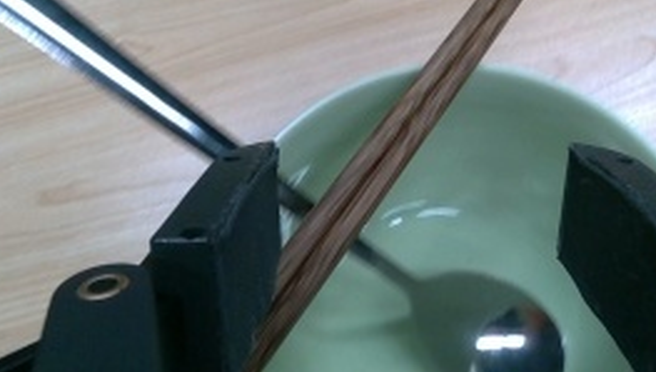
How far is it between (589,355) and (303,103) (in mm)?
137

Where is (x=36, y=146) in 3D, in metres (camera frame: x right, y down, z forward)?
(-0.116, -0.016, 0.225)

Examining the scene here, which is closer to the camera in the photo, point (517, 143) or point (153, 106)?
point (153, 106)

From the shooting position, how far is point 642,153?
0.13 meters

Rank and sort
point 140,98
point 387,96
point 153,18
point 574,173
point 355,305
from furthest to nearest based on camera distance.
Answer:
point 153,18, point 355,305, point 387,96, point 140,98, point 574,173

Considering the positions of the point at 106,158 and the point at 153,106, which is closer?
the point at 153,106

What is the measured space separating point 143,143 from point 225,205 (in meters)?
0.15

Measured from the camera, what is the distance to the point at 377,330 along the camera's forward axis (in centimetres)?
17.3

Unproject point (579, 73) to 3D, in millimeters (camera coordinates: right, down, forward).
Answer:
(104, -46, 213)

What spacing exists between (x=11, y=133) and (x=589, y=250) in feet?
0.74

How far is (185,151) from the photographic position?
218 millimetres

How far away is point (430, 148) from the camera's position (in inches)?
6.41

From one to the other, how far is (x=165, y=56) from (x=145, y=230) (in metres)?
0.08

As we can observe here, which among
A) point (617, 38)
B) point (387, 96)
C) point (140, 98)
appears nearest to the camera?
point (140, 98)

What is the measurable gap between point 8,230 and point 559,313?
199mm

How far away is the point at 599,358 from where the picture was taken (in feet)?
0.51

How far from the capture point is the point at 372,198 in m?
0.13

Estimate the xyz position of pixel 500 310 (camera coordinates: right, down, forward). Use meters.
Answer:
(0.049, 0.036, 0.154)

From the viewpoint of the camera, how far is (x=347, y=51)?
0.745ft

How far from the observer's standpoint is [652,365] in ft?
0.24

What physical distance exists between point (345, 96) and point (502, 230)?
74 mm

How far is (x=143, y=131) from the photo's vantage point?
22.3 centimetres

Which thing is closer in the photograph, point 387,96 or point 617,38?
point 387,96
